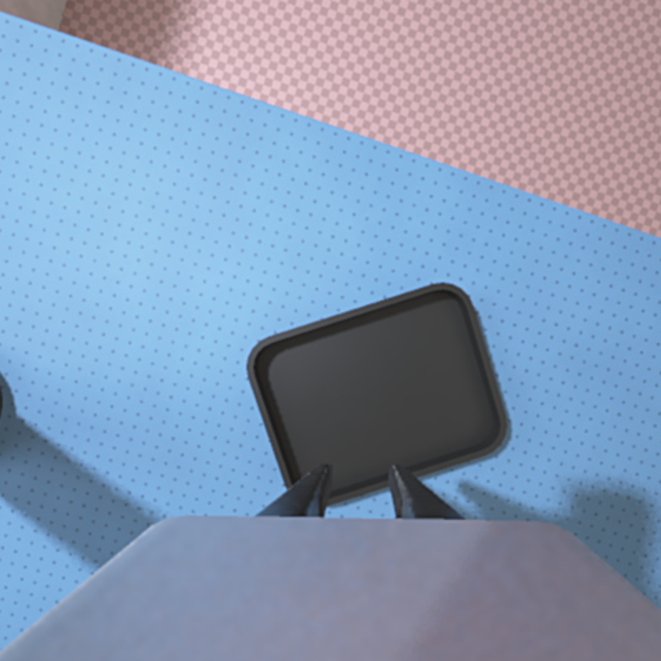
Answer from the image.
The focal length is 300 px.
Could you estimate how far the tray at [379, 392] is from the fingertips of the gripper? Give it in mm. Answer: The fingertips are 85 mm from the tray at [379, 392].
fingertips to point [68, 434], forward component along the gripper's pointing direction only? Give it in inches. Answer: Roughly 3.0 in ahead of the tips.
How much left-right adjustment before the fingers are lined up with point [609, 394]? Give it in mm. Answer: Maybe 189 mm right.
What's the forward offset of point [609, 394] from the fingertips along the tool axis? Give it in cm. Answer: I'd say 8.7 cm.
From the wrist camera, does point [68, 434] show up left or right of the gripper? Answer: I'd say left.
